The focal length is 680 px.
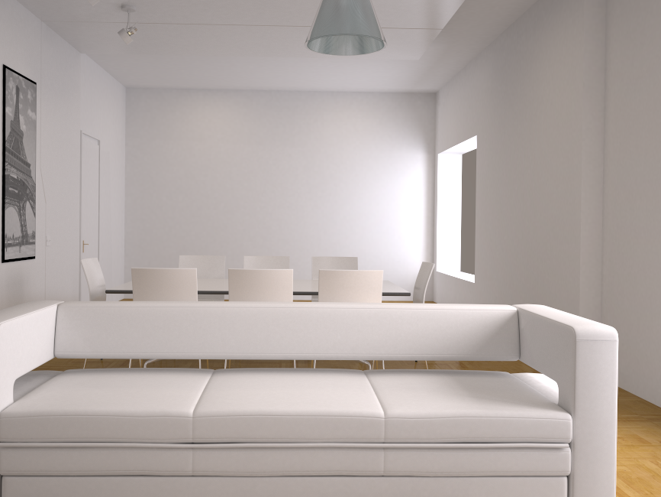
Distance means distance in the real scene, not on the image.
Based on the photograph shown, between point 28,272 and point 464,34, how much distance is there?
17.9 feet

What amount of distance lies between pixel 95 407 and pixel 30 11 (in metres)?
5.31

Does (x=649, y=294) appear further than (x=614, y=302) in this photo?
No

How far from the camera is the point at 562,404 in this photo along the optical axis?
282cm

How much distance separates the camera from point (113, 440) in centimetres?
261

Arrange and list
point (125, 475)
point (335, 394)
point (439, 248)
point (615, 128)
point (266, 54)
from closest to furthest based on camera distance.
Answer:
point (125, 475) → point (335, 394) → point (615, 128) → point (266, 54) → point (439, 248)

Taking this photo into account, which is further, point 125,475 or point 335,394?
point 335,394

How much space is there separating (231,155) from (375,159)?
242 cm

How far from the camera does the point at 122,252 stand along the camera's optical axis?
36.3 ft

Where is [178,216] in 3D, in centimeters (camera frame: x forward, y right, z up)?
(1121, -254, 53)

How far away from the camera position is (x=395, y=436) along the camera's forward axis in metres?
2.67

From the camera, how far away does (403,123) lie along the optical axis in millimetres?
11384

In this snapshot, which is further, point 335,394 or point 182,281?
point 182,281

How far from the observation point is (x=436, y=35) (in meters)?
7.34

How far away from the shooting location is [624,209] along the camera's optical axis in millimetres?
5349

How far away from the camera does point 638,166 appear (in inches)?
202

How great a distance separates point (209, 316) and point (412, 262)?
27.7 ft

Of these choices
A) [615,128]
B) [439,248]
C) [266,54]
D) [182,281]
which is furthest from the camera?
[439,248]

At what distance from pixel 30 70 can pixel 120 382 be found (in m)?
4.73

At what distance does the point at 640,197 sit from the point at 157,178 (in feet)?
26.3

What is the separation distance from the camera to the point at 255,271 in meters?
4.88

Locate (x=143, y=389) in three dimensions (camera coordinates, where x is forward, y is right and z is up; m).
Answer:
(2.92, -0.81, -0.61)

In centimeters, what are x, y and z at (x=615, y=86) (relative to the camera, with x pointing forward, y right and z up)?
(550, 230, 131)
